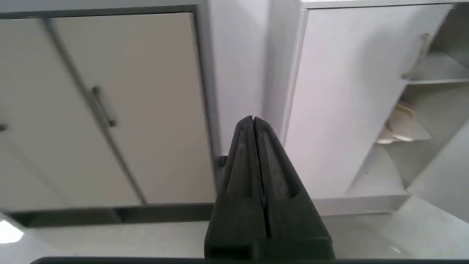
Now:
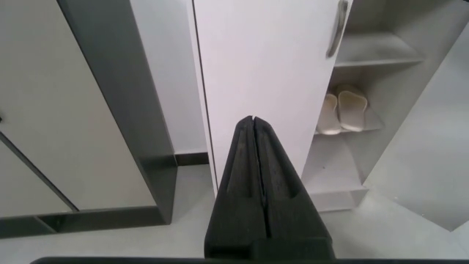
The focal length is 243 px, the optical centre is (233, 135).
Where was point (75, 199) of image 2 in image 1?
[148, 194]
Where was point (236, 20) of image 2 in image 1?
[340, 51]
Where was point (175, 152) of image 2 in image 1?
[223, 153]
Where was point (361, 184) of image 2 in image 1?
[404, 189]
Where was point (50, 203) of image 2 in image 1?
[125, 197]
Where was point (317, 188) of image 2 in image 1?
[361, 192]
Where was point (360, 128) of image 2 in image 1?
[411, 138]
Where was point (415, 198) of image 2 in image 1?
[457, 204]
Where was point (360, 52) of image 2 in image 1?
[421, 73]
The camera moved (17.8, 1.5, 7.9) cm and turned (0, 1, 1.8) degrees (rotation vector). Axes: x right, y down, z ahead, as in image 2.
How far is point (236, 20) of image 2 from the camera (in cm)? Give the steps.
Match in image 1: (340, 51)
Lens distortion: small
Without the rotation = (340, 51) rotated by (0, -1, -1.8) degrees = (332, 48)
Disparity in x = 332 - 236 = 96 px
Pixels from centre = 332 - 233 = 99 px
Depth = (focal length × move right - pixels from centre × move ahead) / disparity = (243 × 17.8 - 99 × 7.9) / 96 = (4325.4 - 782.1) / 96 = 3543.3 / 96 = 36.9 cm
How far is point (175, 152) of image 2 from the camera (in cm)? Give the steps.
Match in image 1: (223, 153)
Lens distortion: small
Without the rotation = (223, 153) rotated by (0, -1, -1.8) degrees = (219, 153)
Disparity in x = 219 - 175 = 44 px
Pixels from centre = 219 - 233 = -14 px
Depth = (focal length × move right - pixels from centre × move ahead) / disparity = (243 × 17.8 - (-14) × 7.9) / 44 = (4325.4 - (-110.6)) / 44 = 4436 / 44 = 100.8 cm
